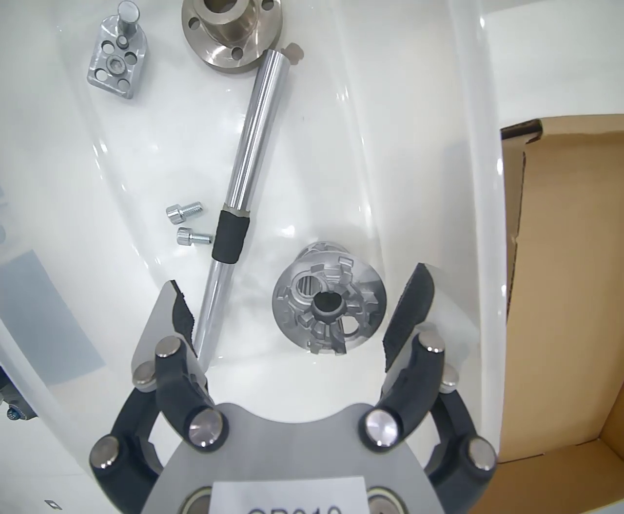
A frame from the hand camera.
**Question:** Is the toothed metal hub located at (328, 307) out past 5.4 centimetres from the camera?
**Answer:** Yes

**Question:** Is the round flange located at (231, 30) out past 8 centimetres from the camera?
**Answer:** Yes

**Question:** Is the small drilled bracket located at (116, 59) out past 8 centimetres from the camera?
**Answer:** Yes

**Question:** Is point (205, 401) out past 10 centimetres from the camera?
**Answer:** No

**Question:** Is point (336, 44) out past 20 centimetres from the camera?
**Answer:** No

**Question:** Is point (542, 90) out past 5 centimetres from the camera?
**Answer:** Yes

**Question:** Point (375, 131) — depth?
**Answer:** Approximately 14.2 centimetres

